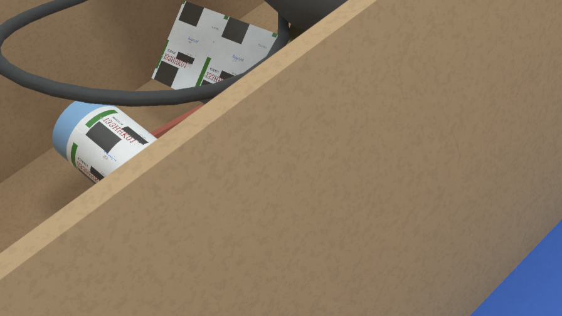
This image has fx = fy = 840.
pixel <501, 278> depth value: 49.0 cm
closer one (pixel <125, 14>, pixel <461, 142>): pixel <461, 142>
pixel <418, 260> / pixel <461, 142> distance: 6.3 cm
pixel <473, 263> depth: 46.0 cm
